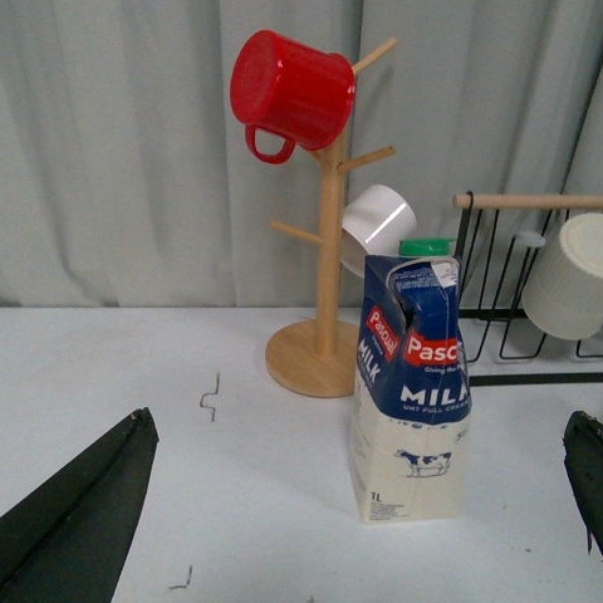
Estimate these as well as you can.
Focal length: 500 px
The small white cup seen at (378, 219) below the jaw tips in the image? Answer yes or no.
no

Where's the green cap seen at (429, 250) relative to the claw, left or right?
right

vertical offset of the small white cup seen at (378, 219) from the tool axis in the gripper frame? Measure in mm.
down by 91

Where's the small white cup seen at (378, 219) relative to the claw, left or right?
right

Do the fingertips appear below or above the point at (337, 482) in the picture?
above

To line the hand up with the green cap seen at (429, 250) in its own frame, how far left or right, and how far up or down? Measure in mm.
right by 64 / down by 48

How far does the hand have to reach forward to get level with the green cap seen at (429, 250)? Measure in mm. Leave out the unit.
194

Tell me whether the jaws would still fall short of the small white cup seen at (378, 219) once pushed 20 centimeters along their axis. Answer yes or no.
yes

